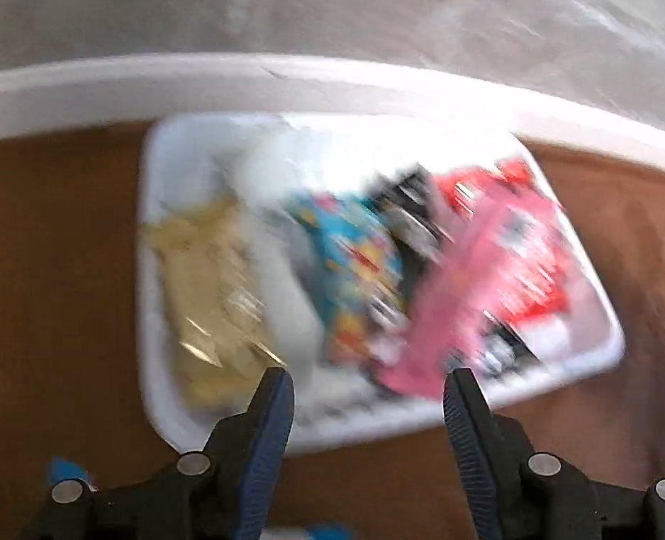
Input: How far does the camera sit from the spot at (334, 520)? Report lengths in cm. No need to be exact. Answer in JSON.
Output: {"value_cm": 19}
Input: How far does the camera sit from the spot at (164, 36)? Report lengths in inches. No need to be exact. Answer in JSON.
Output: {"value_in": 9}
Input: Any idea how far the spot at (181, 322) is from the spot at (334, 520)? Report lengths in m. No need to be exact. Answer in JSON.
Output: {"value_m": 0.12}
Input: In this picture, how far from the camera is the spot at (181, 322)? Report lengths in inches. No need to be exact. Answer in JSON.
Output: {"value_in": 7}
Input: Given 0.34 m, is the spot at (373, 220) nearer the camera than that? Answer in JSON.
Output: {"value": true}
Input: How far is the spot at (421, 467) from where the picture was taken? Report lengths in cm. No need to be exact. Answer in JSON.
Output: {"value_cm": 21}
